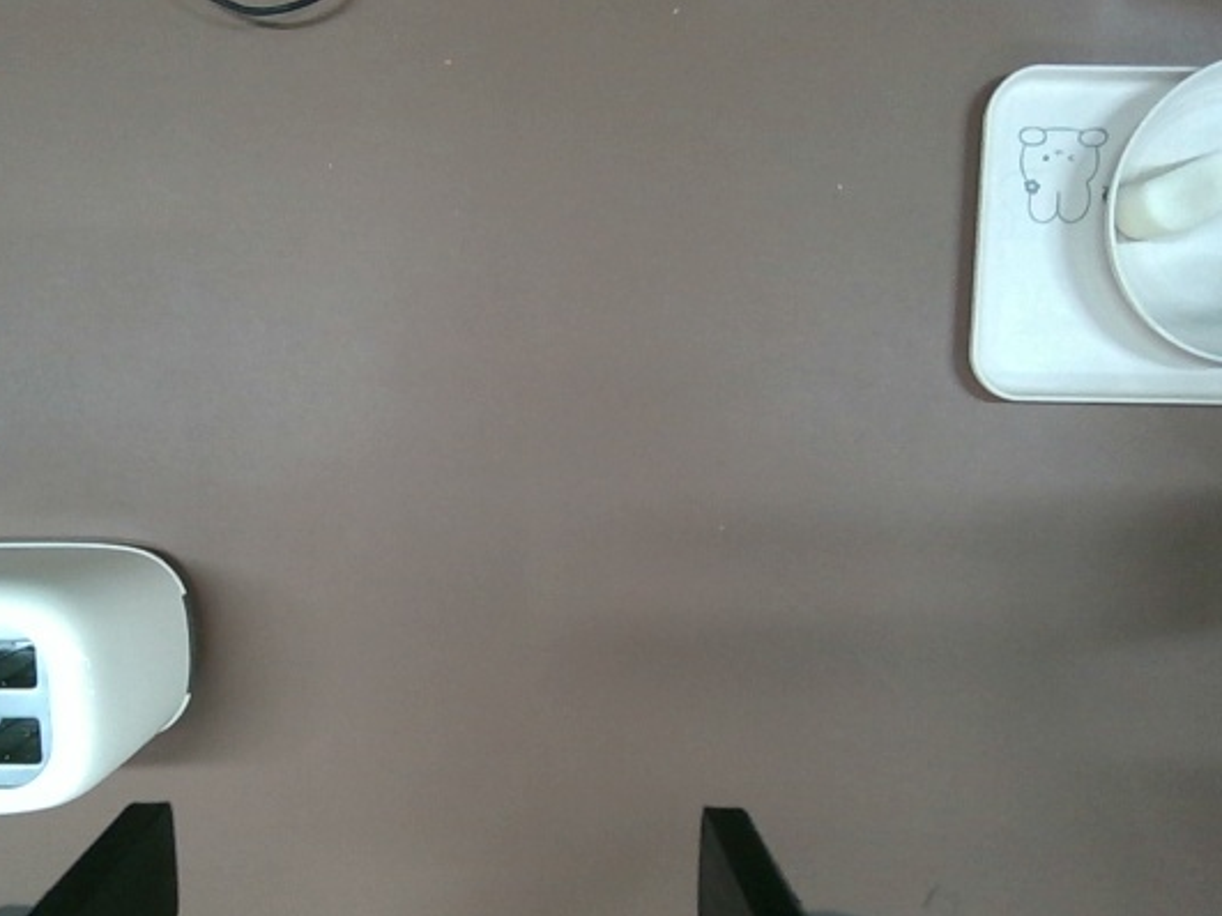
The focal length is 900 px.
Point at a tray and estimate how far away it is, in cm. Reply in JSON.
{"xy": [1055, 330], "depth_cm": 61.0}
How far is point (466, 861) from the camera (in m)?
0.645
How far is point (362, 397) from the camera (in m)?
0.613
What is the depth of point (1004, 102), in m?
0.596
